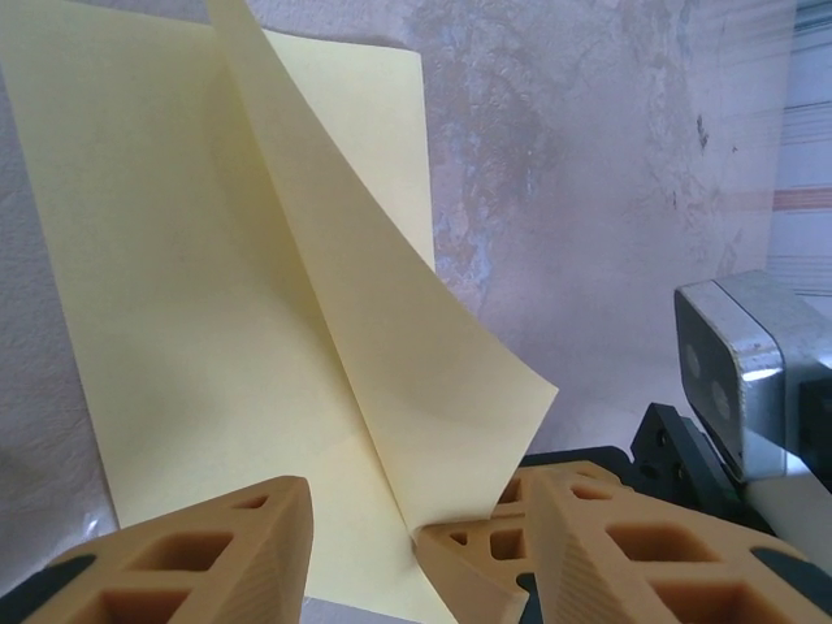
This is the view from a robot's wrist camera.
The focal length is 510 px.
How far in front of the tool tip does the paper at (x=191, y=241) sit along the approach axis, ignoring sideways offset?
[A] 1.9 in
[B] 1.2 in
B
Is the paper at (x=191, y=241) leftward or rightward of the gripper?
[A] left
[B] right
A
Find the gripper-frame vertical offset from the pointing axis to the paper at (x=191, y=241).
[A] 1.5 in down
[B] 1.5 in up
B
